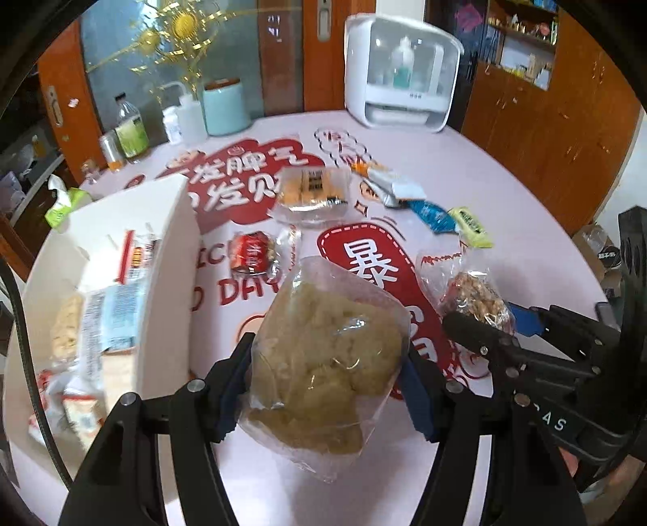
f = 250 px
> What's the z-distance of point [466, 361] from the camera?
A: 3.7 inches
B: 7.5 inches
B
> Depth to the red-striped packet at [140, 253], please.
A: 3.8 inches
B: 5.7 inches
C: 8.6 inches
C
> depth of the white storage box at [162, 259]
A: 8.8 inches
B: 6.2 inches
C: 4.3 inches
B
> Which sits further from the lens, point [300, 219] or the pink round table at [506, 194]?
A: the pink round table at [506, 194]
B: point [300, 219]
A
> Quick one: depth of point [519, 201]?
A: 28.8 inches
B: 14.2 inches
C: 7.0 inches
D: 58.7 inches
B
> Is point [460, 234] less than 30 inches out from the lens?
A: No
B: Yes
B
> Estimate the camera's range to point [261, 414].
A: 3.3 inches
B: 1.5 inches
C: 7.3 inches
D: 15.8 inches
A
